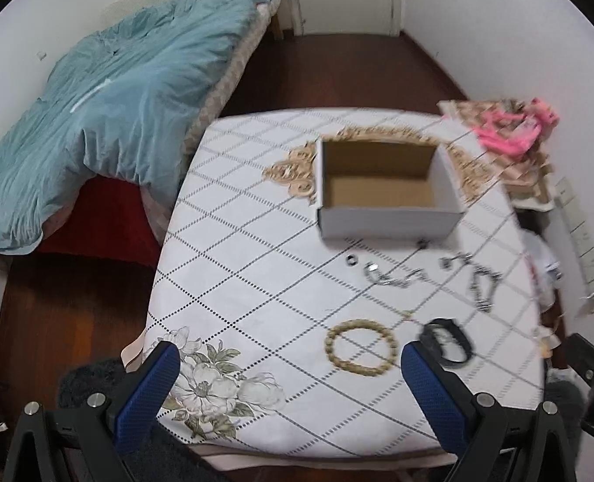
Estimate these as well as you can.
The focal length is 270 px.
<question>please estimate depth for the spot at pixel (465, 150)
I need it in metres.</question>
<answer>0.416 metres</answer>
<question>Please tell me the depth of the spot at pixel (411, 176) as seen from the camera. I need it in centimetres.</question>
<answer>38.8 centimetres</answer>
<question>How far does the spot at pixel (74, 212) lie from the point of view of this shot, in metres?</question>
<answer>0.489 metres</answer>
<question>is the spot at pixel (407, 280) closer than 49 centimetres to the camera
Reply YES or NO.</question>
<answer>YES</answer>
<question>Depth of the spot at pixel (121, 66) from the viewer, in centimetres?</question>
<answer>66.9 centimetres</answer>
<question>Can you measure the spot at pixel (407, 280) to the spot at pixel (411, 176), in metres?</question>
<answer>0.173 metres</answer>
